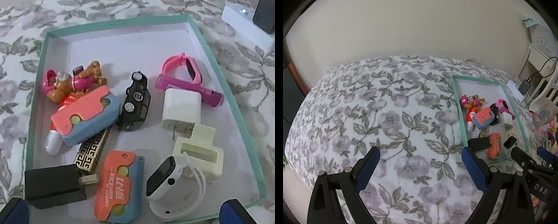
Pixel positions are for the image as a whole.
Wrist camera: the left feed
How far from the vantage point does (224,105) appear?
0.270m

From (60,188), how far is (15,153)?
105 millimetres

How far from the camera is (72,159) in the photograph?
242mm

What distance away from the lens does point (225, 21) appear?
0.396 meters

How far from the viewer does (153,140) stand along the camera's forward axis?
0.253m

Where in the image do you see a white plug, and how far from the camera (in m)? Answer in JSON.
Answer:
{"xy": [182, 108], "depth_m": 0.245}

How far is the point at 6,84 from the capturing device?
31.4 cm

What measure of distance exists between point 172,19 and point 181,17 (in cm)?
1.6

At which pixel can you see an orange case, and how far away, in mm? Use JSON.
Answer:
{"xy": [118, 190], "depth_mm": 199}

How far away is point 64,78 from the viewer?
262 millimetres

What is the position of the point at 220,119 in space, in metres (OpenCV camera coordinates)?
(0.101, 0.008, 0.267)

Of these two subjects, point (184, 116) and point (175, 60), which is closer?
point (184, 116)

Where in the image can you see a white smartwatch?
(172,190)

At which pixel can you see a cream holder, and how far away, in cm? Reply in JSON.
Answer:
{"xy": [200, 155], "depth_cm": 22.2}

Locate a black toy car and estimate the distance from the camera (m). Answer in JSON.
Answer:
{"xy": [137, 100], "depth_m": 0.247}

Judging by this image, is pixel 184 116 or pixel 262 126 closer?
pixel 184 116

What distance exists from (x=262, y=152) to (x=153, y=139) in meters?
0.135

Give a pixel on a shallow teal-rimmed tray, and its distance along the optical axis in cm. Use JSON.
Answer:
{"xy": [230, 100], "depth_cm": 25.8}

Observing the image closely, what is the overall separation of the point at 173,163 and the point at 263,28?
307 millimetres

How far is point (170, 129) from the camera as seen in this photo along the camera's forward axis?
25.4cm

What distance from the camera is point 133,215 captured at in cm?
19.2

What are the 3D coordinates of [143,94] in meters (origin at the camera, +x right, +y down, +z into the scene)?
(0.007, -0.019, 0.255)

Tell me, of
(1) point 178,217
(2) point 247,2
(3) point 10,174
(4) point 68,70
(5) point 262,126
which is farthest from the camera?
(2) point 247,2
